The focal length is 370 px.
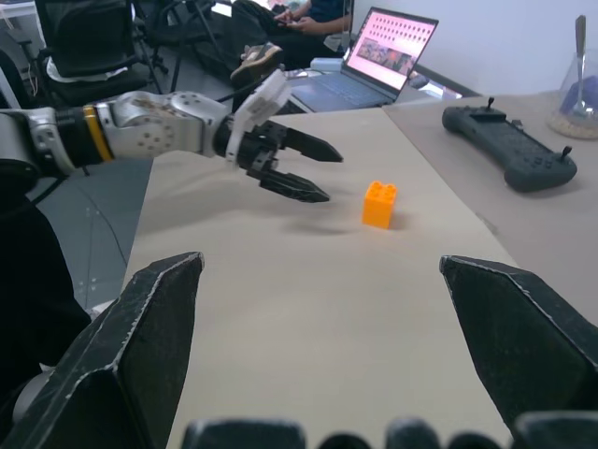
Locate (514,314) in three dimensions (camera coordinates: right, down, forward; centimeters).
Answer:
(4.3, 1.8, 7.2)

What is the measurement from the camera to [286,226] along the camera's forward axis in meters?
0.413

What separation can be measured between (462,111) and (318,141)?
0.934 feet

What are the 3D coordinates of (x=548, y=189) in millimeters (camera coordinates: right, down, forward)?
(321, -45, 466)

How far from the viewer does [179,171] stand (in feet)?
1.635

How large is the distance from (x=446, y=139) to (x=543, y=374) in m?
0.566

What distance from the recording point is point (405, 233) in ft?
1.312

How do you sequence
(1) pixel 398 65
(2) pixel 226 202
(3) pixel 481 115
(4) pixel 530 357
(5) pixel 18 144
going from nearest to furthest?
(4) pixel 530 357 < (5) pixel 18 144 < (2) pixel 226 202 < (3) pixel 481 115 < (1) pixel 398 65

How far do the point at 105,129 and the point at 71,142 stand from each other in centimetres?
3.5

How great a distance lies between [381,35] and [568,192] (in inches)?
34.05

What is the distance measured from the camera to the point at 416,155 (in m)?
0.533

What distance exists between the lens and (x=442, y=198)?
0.449 m

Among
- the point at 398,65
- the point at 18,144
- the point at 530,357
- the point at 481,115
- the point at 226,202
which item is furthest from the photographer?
the point at 398,65

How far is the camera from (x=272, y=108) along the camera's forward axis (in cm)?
36.9

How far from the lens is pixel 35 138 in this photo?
35.4cm

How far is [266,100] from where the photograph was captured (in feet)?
1.187

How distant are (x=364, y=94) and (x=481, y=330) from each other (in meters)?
1.107

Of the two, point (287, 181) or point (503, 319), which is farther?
point (287, 181)

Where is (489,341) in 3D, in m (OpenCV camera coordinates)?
(0.042, 0.026, 0.081)

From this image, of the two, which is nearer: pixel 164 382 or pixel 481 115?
pixel 164 382

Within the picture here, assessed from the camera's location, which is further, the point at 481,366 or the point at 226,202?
the point at 226,202

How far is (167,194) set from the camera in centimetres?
46.6

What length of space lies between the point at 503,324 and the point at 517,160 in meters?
0.458
